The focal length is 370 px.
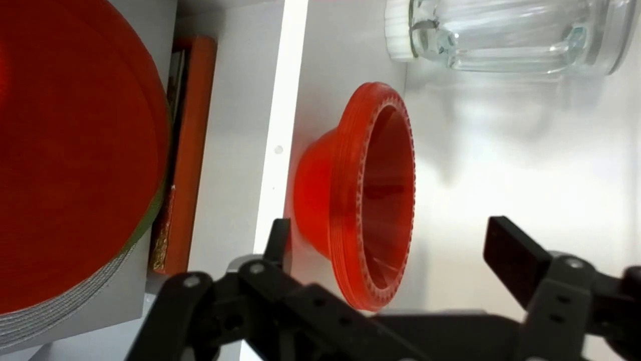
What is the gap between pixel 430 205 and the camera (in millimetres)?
479

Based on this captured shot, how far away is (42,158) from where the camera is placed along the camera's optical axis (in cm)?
44.7

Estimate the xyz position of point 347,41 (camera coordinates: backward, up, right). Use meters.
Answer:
(-0.319, 0.122, 0.022)

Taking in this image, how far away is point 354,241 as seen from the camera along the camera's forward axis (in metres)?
0.206

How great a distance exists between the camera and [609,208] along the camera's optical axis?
15.97 inches

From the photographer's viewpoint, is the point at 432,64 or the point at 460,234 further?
the point at 432,64

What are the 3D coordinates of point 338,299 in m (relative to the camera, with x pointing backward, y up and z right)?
(-0.092, -0.029, 0.004)

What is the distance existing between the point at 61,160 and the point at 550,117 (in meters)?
0.607

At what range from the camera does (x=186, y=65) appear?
67.7 centimetres

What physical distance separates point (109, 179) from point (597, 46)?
1.965 feet

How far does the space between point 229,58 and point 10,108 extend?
0.358 metres

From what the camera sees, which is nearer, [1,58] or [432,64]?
[1,58]

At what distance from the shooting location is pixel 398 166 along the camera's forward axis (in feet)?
0.967

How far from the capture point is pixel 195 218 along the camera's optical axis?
0.662 metres

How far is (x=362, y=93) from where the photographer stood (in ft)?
0.716

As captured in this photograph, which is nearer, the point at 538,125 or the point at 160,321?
the point at 160,321

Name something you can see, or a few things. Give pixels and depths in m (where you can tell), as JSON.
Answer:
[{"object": "clear glassy jar", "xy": [511, 35]}, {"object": "boxy white top cabinet", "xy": [330, 65], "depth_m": 0.288}]

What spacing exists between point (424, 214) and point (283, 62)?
12.06 inches
